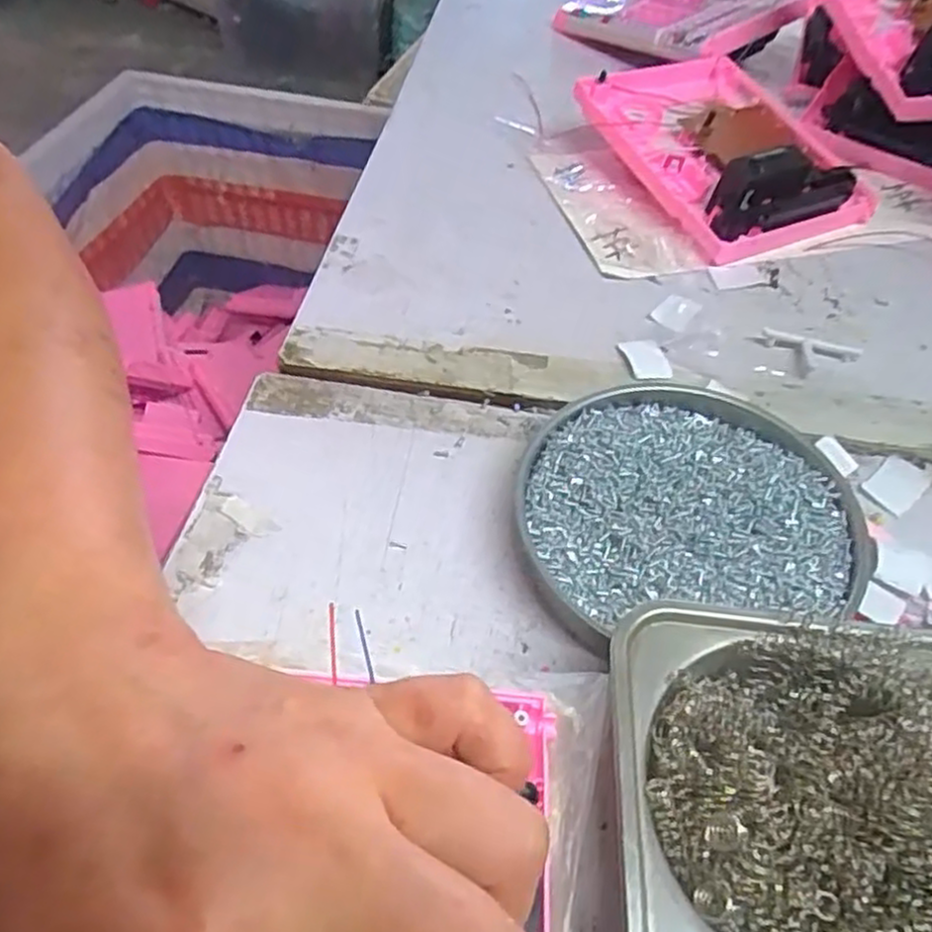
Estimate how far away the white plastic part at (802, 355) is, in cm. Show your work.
Opposite edges: (751, 337), (856, 360)
Real size ≈ 5.5 cm
Apparent size = √((856 − 751)² + (360 − 337)²) = 107 px
Focal length ≈ 740 px
Depth = focal length × real size / apparent size = 740 × 5.5 / 107 = 38.0 cm
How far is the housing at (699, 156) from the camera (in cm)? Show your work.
Opposite edges: (576, 84), (876, 206)
Real size ≈ 20.8 cm
Apparent size = √((876 − 576)² + (206 − 84)²) = 324 px
Depth = focal length × real size / apparent size = 740 × 20.8 / 324 = 47.5 cm
